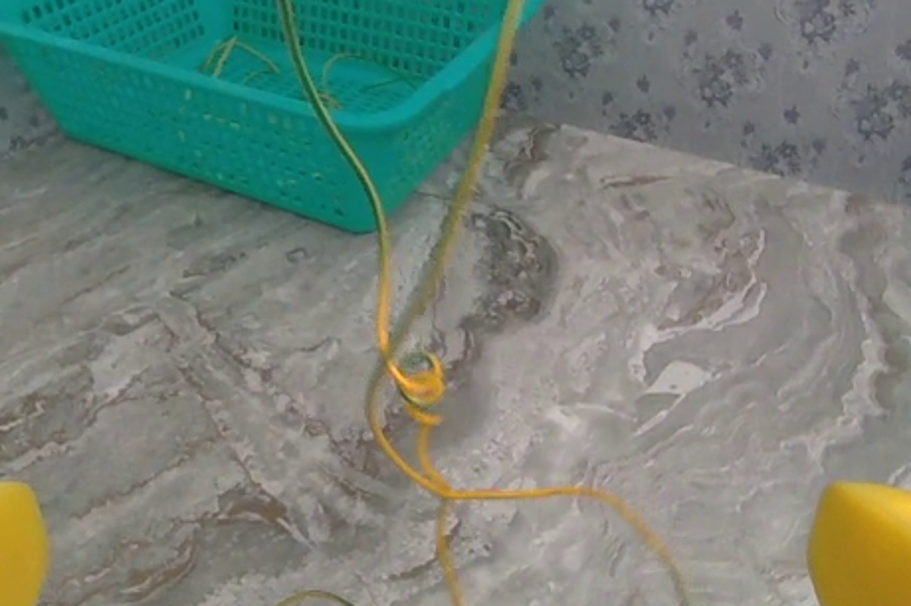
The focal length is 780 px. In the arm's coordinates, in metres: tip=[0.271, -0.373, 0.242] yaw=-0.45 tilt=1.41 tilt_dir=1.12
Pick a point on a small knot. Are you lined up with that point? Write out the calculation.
Small knot: at (412, 379)
Going straight down, the gripper lands: below the image
Offset right in the image ≈ -0.008 m
Offset up in the image ≈ 0.230 m
Image right, in the arm's axes = (cos(yaw), sin(yaw)) = (cos(-0.45), sin(-0.45)) = (0.900, -0.435)
Image up, in the arm's axes = (-sin(yaw), cos(yaw)) = (0.435, 0.900)
Move = offset right * image right + offset up * image up = -0.008 * (0.900, -0.435) + 0.230 * (0.435, 0.900) = (0.093, 0.210) m
New position = tip + move = (0.271, -0.373) + (0.093, 0.210) = (0.364, -0.163) m
Length of the move = sqrt(0.093^2 + 0.210^2) = 0.230 m
Lined up (within 0.02 m)? 0.230 >= 0.02, so no
